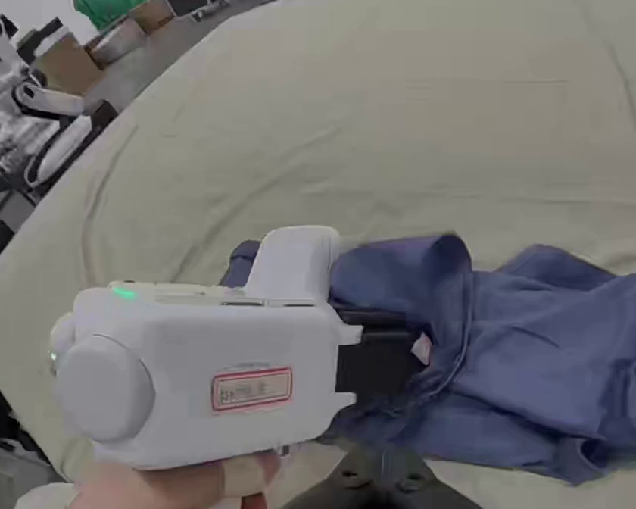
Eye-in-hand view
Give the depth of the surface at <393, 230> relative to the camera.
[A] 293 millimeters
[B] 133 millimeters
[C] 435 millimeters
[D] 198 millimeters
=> C
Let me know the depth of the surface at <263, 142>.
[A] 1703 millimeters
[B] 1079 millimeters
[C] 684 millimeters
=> C
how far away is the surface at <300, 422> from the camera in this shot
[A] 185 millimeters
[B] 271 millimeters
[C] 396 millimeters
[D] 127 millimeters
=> A
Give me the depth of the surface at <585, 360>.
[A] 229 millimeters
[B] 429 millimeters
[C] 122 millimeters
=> A
